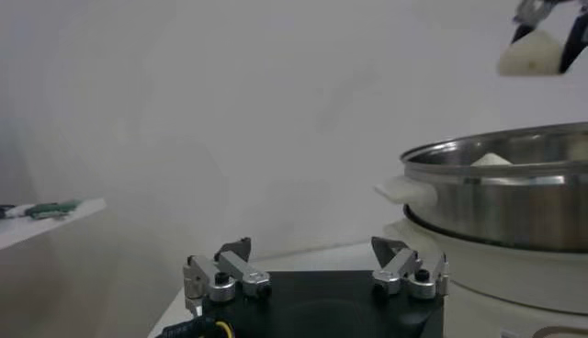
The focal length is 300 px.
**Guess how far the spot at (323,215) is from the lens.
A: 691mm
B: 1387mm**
A: 691mm

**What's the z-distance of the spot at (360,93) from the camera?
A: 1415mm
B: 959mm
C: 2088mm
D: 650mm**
D: 650mm

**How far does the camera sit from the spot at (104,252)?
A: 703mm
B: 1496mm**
A: 703mm

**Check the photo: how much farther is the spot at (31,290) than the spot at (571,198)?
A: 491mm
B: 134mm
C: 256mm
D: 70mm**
A: 491mm

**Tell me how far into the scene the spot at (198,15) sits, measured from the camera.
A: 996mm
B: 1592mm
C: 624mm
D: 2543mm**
C: 624mm

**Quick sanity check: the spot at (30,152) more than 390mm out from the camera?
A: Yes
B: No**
A: Yes

